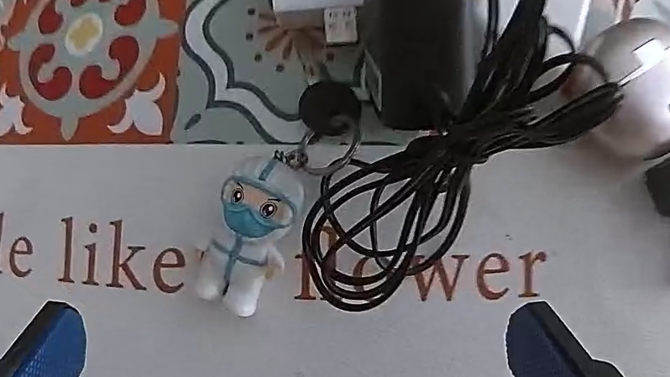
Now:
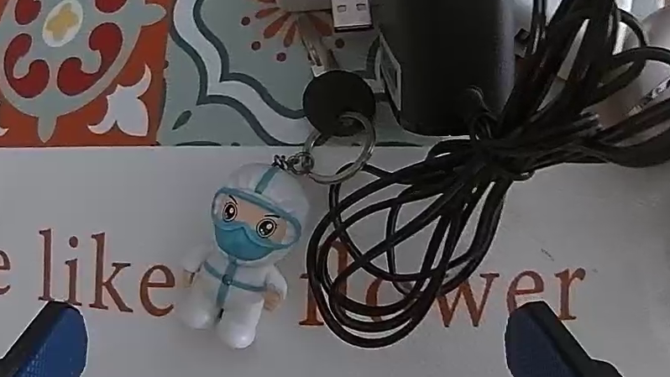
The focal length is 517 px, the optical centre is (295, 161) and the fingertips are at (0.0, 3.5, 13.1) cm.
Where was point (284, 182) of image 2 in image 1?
[283, 172]
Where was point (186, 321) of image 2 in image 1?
[196, 293]
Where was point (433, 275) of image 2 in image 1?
[408, 249]
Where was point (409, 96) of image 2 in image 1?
[387, 98]
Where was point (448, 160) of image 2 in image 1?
[419, 150]
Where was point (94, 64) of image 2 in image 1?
[113, 71]
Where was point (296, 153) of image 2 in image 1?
[293, 150]
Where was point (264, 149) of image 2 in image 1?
[265, 146]
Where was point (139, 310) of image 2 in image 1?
[152, 288]
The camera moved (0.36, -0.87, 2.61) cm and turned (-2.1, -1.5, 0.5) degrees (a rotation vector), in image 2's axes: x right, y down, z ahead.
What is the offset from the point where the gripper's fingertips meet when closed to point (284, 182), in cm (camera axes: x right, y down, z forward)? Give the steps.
Same point in image 1: (283, 172)
Lens distortion: small
Without the rotation = (283, 172) rotated by (2.1, 1.5, -0.5) degrees = (297, 153)
Shift in y = 153 - 182 = -29 px
Pixels from centre = 153 - 161 = -8 px
Depth = (focal length · move down - pixels from centre · move ahead) / shift = (517 · (-0.87) - (-8) · 2.61) / (-29) = (-449.79 - (-20.88)) / (-29) = -428.91 / (-29) = 14.8 cm
Right of the camera = (x - centre x) · depth / focal length = (284 - 295) · 14.8 / 517 = -0.3 cm
Down from the camera = (y - centre y) · depth / focal length = (182 - 161) · 14.8 / 517 = 0.6 cm
Offset = (right, down, depth) - fingertips = (-0.3, 0.6, 14.8) - (0.0, 3.5, 13.1) = (-0.3, -2.9, 1.7) cm
Would the fingertips close on that exact spot? no
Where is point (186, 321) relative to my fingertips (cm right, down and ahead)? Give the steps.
Same point in image 1: (196, 293)
Lens distortion: small
Without the rotation = (196, 293) rotated by (2.1, 1.5, -0.5) degrees = (212, 273)
Shift in y = 273 - 321 = -48 px
Pixels from centre = 273 - 161 = 112 px
Depth = (focal length · move down - pixels from centre · move ahead) / shift = (517 · (-0.87) - 112 · 2.61) / (-48) = (-449.79 - 292.32) / (-48) = -742.11 / (-48) = 15.5 cm
Right of the camera ≈ -3.4 cm
Down from the camera ≈ 5.0 cm
Offset = (right, down, depth) - fingertips = (-3.4, 5.0, 15.5) - (0.0, 3.5, 13.1) = (-3.4, 1.5, 2.4) cm
Would the fingertips close on that exact spot? no
